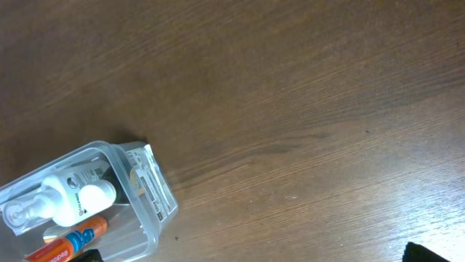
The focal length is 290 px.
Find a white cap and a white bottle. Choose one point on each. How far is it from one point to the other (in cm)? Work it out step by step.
White cap: at (97, 194), depth: about 28.5 cm
White bottle: at (53, 204), depth: about 29.9 cm
Offset across the image: about 5.5 cm
Depth offset = 29.9 - 28.5 = 1.4 cm
Distance = sqrt(offset across the image^2 + depth offset^2) = sqrt(5.5^2 + 1.4^2) = 5.7 cm
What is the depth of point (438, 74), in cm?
31.7
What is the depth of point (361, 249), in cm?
37.2
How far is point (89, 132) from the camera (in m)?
0.402
